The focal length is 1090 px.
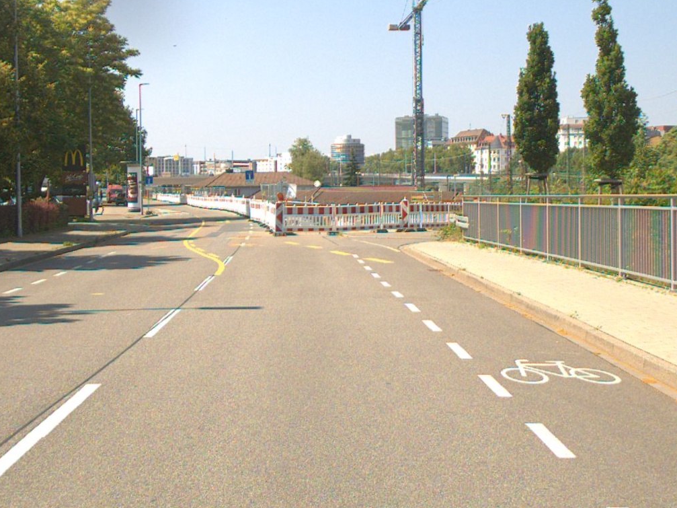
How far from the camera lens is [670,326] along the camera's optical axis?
11.6 metres

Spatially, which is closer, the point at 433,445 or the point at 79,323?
the point at 433,445

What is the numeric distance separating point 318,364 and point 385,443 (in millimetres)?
3236

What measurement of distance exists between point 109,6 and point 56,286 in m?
51.2

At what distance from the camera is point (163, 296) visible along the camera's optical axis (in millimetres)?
17017

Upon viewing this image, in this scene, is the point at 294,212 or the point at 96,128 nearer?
the point at 294,212

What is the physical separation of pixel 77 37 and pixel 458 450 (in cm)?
6224

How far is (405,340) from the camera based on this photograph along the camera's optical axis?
11.7 m

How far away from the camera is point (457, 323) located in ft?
43.4

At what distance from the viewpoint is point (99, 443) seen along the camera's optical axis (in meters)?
6.84

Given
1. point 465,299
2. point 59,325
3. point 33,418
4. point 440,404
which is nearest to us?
point 33,418

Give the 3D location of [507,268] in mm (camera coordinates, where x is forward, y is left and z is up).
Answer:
(20679, -3201, -245)

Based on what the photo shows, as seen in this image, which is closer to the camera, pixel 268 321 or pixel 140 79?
pixel 268 321

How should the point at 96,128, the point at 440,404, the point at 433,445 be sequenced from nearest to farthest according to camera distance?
1. the point at 433,445
2. the point at 440,404
3. the point at 96,128

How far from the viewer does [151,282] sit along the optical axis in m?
19.9

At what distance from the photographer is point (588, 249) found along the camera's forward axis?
1995 centimetres

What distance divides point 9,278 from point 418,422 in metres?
16.1

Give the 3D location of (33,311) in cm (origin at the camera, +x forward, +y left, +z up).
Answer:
(1520, 428, -77)

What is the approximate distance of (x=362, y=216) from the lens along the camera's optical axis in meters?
41.8

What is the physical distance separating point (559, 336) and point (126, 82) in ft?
193

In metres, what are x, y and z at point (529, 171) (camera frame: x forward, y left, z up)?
(32.44, -5.71, 2.34)

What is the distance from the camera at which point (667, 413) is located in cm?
790

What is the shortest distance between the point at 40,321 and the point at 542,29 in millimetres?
21792
